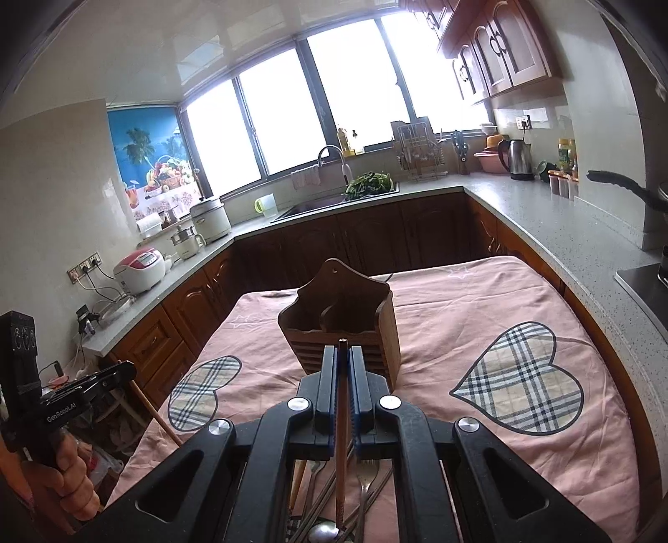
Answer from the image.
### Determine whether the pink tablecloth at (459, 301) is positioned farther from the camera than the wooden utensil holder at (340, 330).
yes

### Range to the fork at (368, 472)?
9.6 in.

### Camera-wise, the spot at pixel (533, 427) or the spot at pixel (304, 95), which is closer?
The nearer one is the spot at pixel (533, 427).

